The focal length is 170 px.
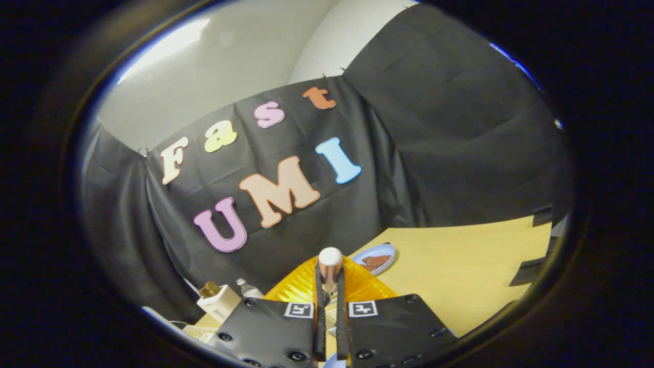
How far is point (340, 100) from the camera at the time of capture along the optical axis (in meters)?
1.07

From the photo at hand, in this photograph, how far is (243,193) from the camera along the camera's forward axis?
823mm

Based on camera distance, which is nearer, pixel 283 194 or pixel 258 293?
pixel 258 293

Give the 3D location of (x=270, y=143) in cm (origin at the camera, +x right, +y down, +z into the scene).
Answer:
(-35.7, -31.6, 90.9)

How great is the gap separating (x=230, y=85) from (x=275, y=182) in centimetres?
228.6

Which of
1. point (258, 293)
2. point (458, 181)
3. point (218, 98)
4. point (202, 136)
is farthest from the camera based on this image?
point (218, 98)

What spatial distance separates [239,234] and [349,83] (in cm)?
142.8

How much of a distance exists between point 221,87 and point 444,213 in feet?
10.21

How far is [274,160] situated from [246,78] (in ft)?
7.03

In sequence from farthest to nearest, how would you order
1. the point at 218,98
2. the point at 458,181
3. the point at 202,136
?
the point at 218,98 > the point at 202,136 > the point at 458,181

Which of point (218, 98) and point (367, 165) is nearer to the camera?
point (367, 165)

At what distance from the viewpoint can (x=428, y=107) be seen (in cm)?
69.3

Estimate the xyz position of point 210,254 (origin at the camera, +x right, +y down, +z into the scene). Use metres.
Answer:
(-0.684, 0.415, 0.702)

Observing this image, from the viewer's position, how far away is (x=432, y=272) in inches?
12.02

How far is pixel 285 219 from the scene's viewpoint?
844 millimetres

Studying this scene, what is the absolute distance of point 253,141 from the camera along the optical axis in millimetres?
898

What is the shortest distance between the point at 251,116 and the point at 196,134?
1.428 feet

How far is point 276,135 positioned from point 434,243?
100.0 centimetres

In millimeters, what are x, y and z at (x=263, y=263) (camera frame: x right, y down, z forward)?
(-356, 449, 764)

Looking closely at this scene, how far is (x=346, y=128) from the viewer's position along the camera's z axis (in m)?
1.02

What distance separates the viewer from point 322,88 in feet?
3.58

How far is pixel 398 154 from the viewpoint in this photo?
998mm
